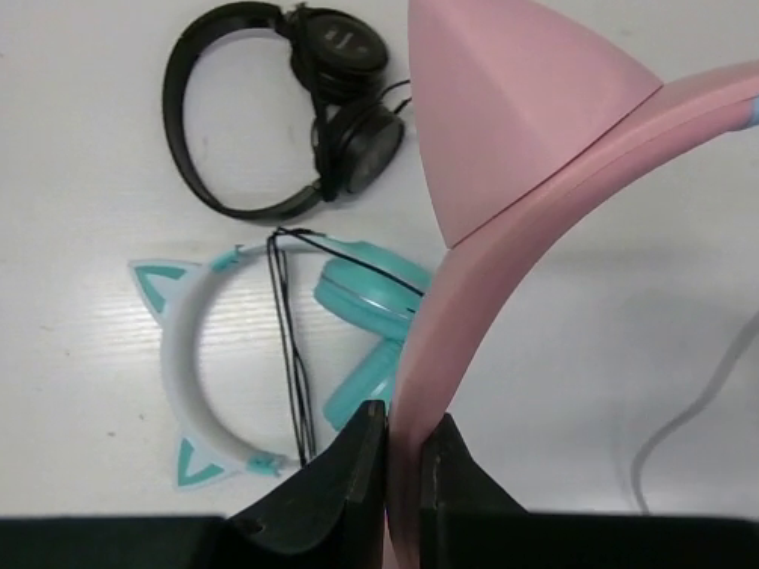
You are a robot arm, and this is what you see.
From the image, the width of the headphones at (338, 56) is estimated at 16.8 cm.
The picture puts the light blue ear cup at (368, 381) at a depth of 38.8 cm.
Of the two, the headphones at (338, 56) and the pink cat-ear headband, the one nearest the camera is the pink cat-ear headband.
